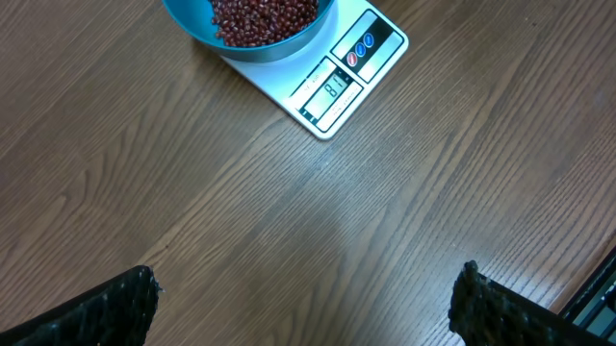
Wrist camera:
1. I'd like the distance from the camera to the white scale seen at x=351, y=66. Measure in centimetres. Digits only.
34.3
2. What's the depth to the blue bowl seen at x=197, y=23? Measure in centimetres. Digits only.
30.8
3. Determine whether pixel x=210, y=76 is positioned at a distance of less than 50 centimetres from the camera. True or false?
true
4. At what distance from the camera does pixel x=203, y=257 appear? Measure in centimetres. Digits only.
34.4
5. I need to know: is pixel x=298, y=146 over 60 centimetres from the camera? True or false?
false
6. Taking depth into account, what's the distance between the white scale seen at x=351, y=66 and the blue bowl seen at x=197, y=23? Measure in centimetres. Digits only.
16.4
